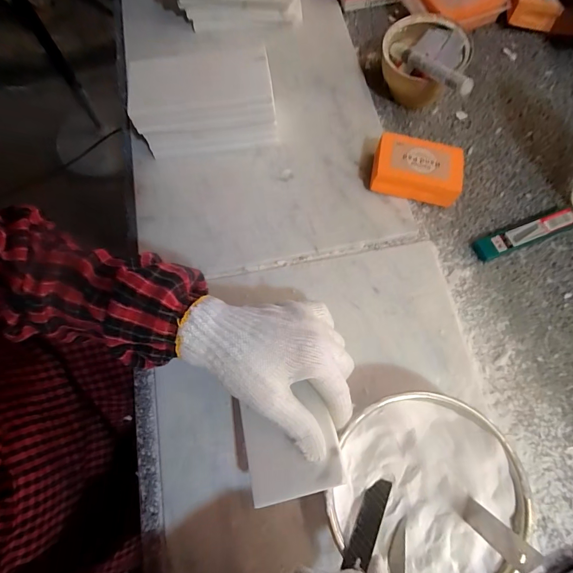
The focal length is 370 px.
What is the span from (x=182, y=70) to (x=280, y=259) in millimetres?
224

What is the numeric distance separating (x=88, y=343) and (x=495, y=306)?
1.618 ft

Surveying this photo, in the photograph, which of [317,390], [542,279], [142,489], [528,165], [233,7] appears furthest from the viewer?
[233,7]

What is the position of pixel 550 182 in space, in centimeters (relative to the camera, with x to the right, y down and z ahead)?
(30.4, -11.8, 42.8)

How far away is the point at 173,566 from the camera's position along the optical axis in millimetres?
292

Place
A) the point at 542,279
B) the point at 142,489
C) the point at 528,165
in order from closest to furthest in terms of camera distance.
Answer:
1. the point at 142,489
2. the point at 542,279
3. the point at 528,165

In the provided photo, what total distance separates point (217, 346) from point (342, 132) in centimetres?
32.6

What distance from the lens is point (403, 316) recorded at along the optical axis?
36.8 centimetres

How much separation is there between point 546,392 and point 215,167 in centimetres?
42.8

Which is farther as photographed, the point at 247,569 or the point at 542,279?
the point at 542,279

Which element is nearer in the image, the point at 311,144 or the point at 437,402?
the point at 437,402

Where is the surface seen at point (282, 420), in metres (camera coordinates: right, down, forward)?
(-0.003, 0.098, 0.261)

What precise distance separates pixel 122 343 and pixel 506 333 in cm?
35.5

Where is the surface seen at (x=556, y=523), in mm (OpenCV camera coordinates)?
(232, 204, 299)

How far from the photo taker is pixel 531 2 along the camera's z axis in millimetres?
497

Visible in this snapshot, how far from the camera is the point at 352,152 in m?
0.45

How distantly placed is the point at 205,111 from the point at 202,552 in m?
0.42

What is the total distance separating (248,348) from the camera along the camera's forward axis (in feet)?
0.84

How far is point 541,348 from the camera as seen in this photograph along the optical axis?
1.175 ft

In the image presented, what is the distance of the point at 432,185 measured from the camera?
39.0 centimetres

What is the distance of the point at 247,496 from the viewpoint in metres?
0.31

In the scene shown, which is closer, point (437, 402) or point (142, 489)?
point (437, 402)

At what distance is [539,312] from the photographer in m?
0.37
